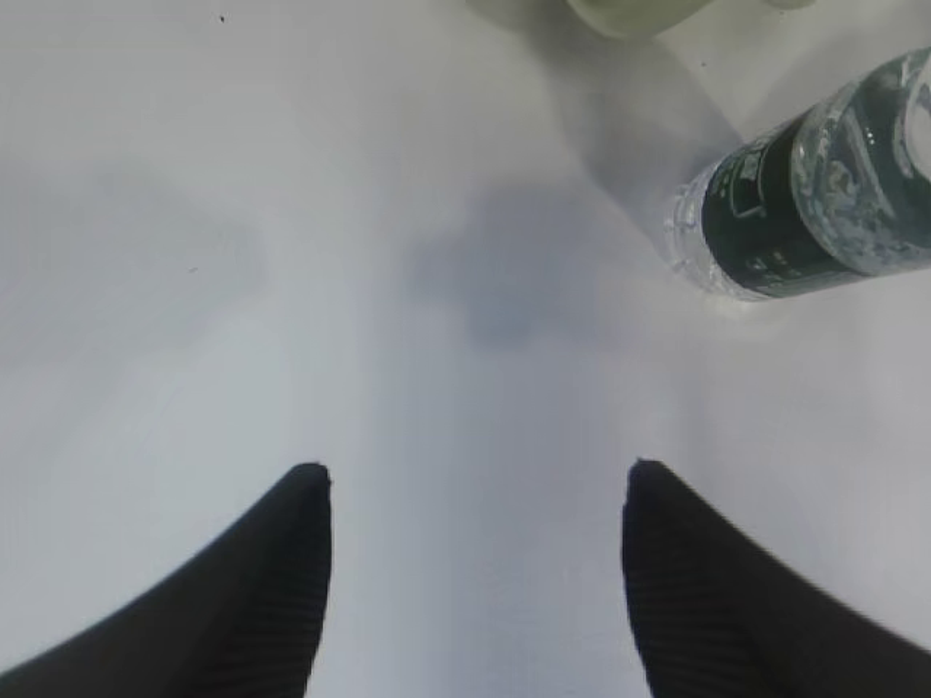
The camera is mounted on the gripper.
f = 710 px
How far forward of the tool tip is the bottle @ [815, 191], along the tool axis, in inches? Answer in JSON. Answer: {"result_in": 3.8}
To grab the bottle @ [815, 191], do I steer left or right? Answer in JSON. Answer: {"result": "right"}
